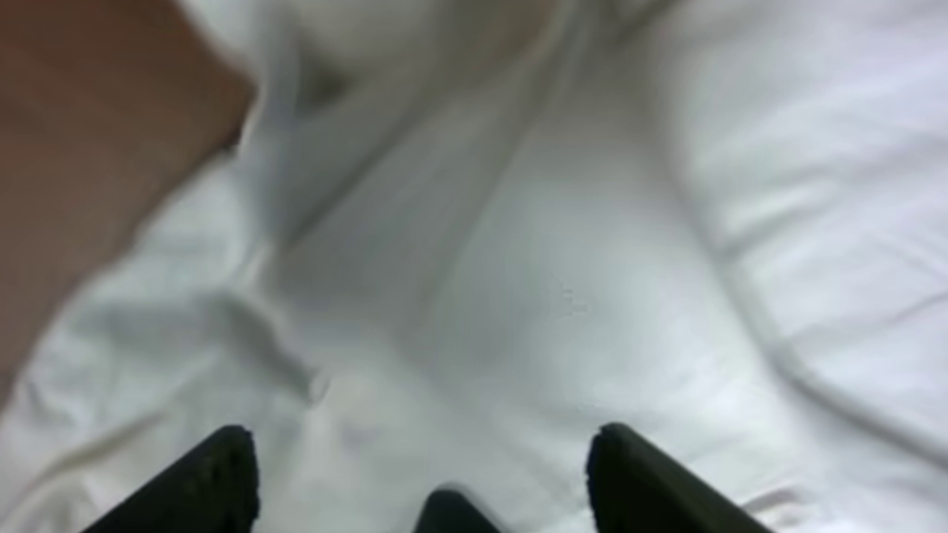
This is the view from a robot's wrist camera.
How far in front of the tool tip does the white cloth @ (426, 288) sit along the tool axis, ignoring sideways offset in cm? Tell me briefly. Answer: Around 8.3 cm to go.
